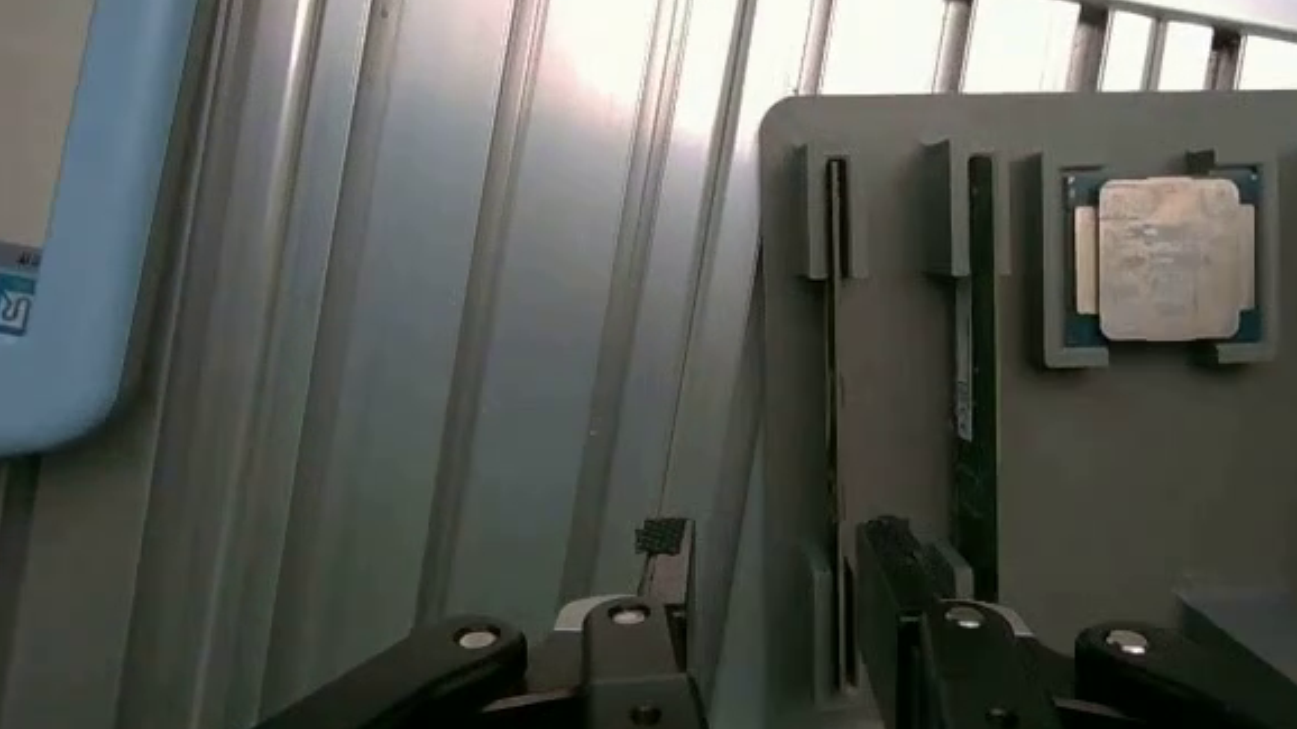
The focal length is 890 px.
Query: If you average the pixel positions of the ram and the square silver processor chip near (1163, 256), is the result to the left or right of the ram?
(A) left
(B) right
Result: B
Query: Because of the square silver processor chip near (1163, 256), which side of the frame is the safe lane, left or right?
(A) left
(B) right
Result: A
